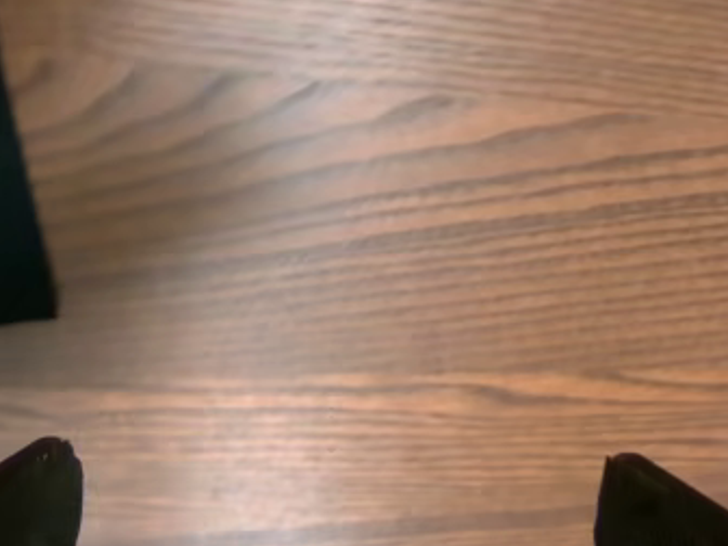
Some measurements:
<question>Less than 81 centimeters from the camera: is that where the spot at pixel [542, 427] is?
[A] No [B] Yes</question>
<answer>B</answer>
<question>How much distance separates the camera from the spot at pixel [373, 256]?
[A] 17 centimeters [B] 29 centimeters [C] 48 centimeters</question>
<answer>B</answer>
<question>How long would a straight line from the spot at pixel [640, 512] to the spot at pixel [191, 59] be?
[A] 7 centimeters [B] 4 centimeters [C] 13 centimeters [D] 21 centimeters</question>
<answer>D</answer>
